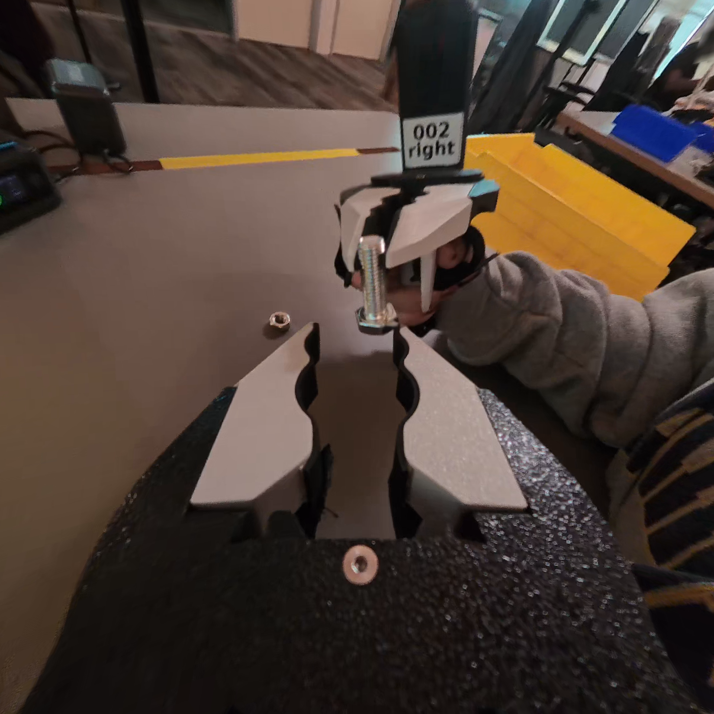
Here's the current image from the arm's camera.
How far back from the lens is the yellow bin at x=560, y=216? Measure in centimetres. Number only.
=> 34.7
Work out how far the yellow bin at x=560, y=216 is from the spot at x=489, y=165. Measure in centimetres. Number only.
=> 10.9
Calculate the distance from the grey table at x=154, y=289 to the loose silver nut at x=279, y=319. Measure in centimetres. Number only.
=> 10.5
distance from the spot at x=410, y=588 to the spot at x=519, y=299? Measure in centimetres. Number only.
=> 24.7
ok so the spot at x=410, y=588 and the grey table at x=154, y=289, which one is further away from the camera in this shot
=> grey table at x=154, y=289
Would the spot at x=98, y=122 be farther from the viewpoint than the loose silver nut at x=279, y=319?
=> yes
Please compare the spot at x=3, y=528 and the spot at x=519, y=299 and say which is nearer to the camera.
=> spot at x=3, y=528
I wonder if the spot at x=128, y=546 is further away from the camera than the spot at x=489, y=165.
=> no
